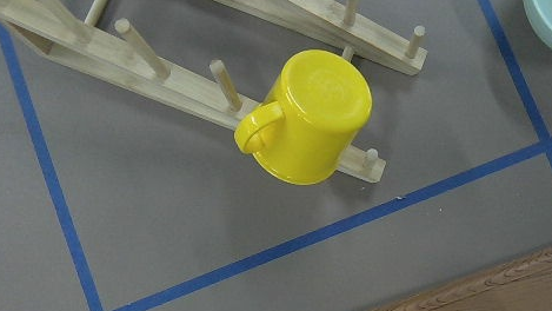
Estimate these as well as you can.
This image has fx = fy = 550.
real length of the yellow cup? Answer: ~9.4 centimetres
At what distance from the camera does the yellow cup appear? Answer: ~35.1 centimetres
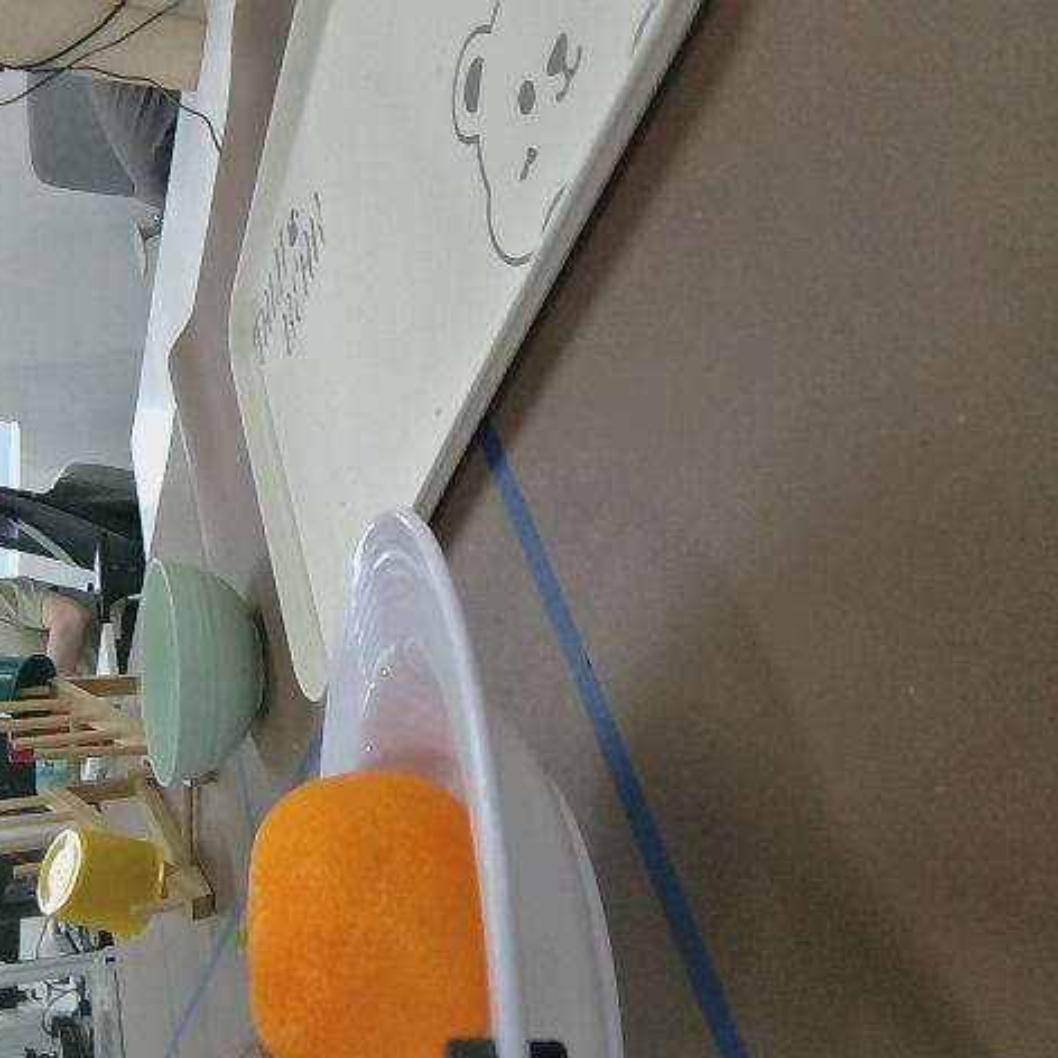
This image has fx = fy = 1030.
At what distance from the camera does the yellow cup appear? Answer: ~75.3 centimetres
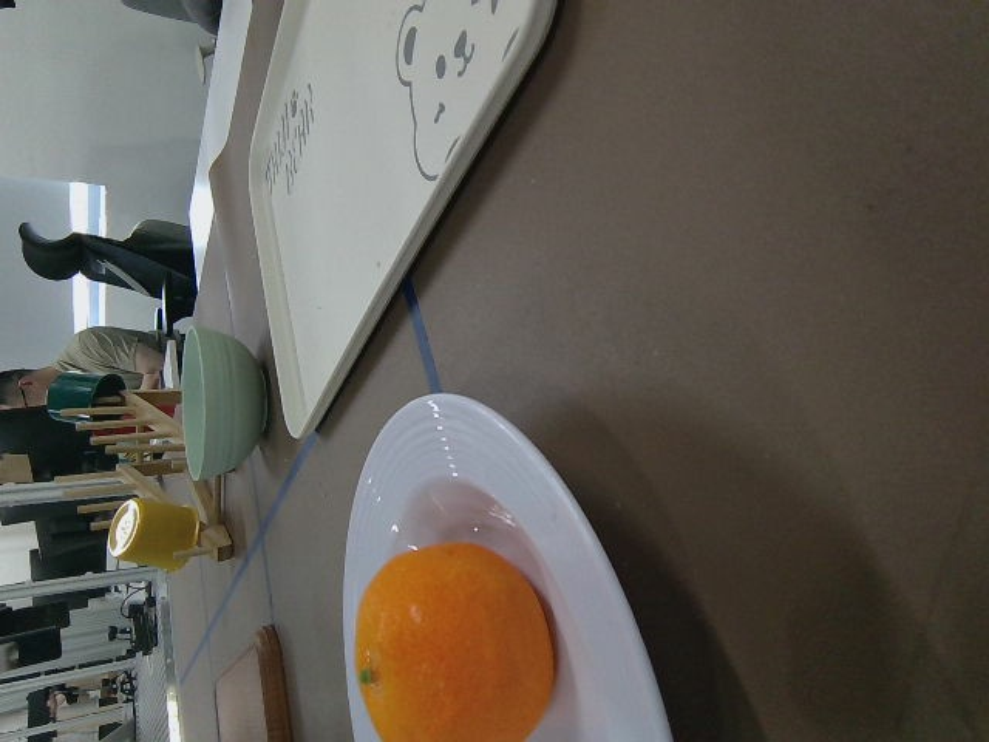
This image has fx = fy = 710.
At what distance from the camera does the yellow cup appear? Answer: ~75.9 centimetres
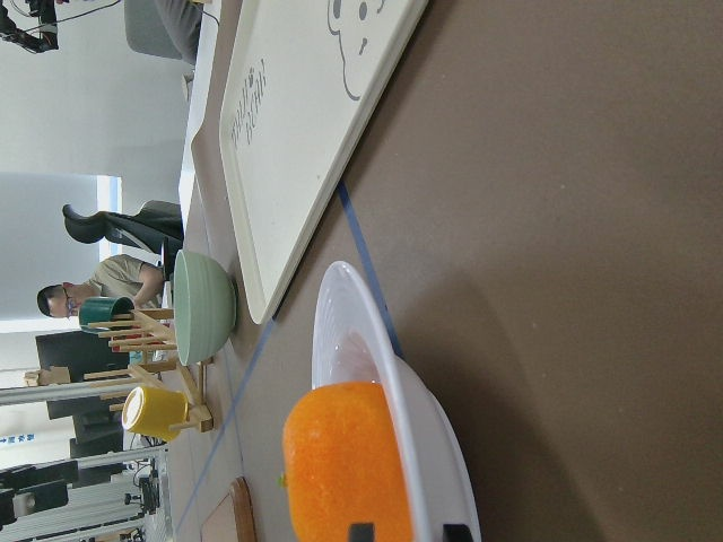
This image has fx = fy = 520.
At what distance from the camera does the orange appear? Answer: ~18.5 centimetres
